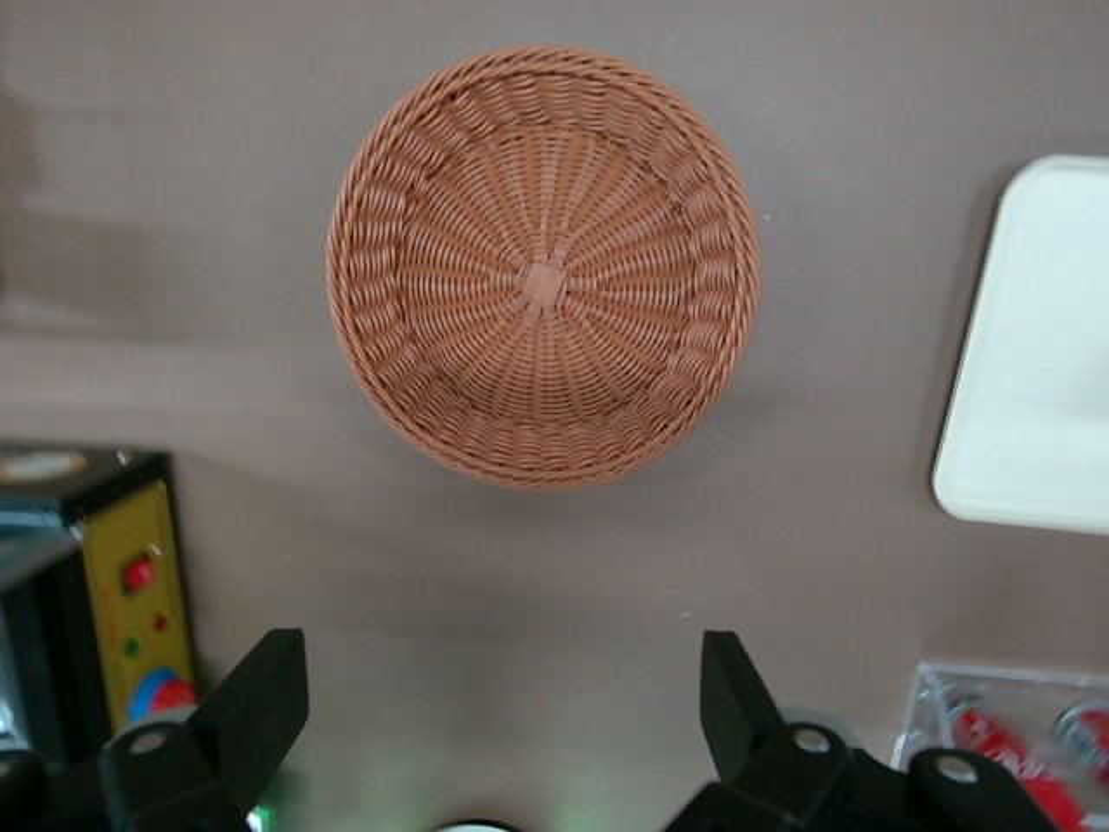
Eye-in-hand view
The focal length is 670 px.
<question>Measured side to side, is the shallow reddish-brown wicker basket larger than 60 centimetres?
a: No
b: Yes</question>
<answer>a: No</answer>
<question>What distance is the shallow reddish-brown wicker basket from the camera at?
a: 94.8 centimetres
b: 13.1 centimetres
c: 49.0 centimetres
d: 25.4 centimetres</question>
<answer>c: 49.0 centimetres</answer>
